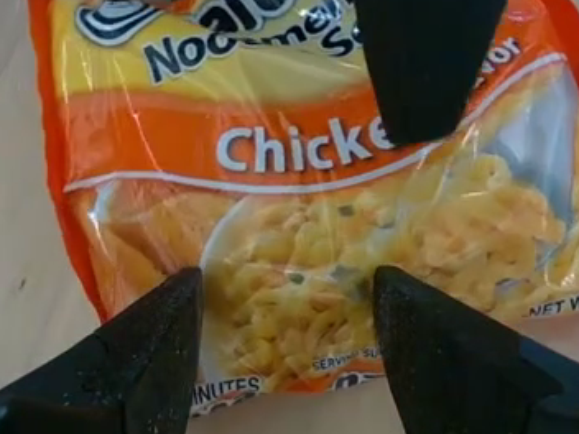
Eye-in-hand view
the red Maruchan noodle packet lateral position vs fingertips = Left: 0.012 metres
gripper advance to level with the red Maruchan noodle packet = 0.011 metres
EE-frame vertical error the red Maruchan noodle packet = Up: 0.021 metres
